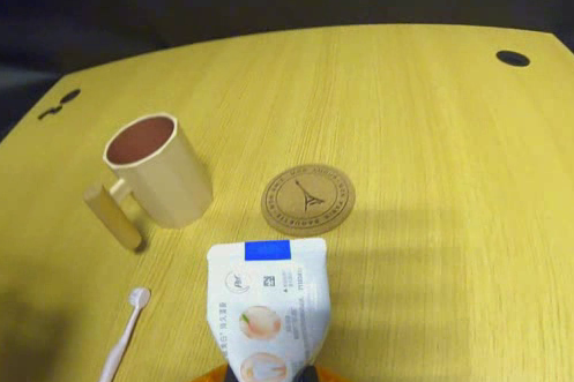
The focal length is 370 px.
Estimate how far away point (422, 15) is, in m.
0.540
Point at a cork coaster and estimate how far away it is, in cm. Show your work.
Location: (310, 193)
Edges: (262, 207), (354, 192)
Size in pixels = √((354 - 262)² + (207 - 192)²) = 93 px
Real size ≈ 8.9 cm
Distance = focal length × real size / size in pixels = 370 × 8.9 / 93 = 35.4 cm
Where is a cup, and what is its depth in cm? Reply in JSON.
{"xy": [151, 158], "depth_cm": 30.0}
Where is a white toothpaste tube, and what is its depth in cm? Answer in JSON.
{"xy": [269, 274], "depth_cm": 13.1}
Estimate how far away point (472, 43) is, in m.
0.494
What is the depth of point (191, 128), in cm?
48.9
